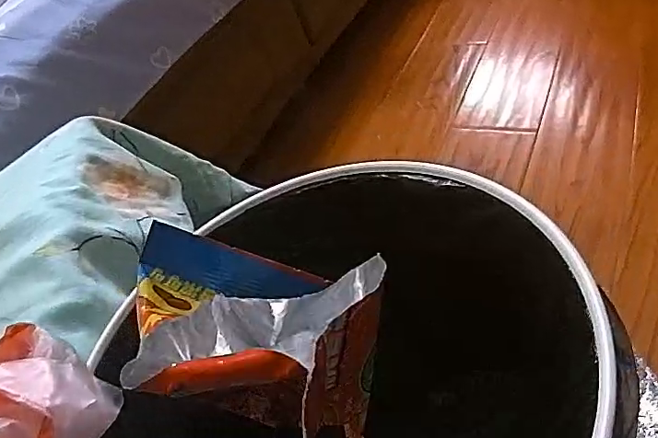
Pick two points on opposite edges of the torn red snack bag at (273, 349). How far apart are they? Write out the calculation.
Physical size ~ 5.6 cm
Edges: (140, 329), (371, 364)
Size in pixels = sqrt((371 - 140)**2 + (364 - 329)**2) = 234 px
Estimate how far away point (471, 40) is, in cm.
109.0
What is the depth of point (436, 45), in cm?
112.9
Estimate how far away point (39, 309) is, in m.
0.25
